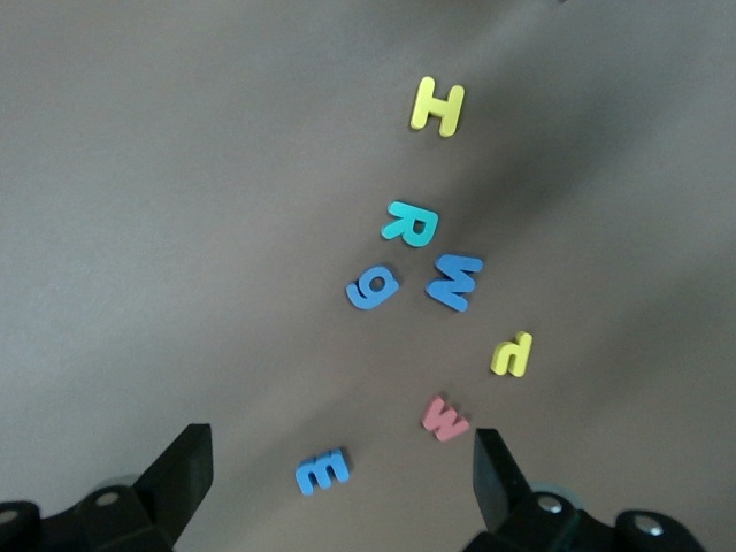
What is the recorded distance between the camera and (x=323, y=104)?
0.28 m

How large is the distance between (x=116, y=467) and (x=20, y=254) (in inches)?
6.17

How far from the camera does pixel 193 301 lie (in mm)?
296

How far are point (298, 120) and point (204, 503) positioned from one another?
0.28 meters

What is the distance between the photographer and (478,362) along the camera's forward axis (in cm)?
33.4

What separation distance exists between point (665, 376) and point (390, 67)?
321 mm

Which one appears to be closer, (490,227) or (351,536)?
(490,227)

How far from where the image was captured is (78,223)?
0.28 meters

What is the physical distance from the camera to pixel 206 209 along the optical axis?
28.7 cm

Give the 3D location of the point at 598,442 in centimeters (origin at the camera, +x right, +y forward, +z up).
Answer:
(18.6, 36.2, -13.2)

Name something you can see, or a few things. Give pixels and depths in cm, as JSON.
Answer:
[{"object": "small blue three-pronged letter", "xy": [322, 469], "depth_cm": 32.6}, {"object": "yellow hooked letter", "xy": [512, 353], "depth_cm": 32.9}]

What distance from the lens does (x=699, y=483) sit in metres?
0.38

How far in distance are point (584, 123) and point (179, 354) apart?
32.2 centimetres

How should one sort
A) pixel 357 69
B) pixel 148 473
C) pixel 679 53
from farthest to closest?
pixel 679 53 → pixel 357 69 → pixel 148 473

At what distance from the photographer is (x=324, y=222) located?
29.9 centimetres

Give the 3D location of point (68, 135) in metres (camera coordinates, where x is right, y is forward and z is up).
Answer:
(-0.184, 0.268, 0.088)

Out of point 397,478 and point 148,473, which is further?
point 397,478

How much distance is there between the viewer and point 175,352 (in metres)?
0.30
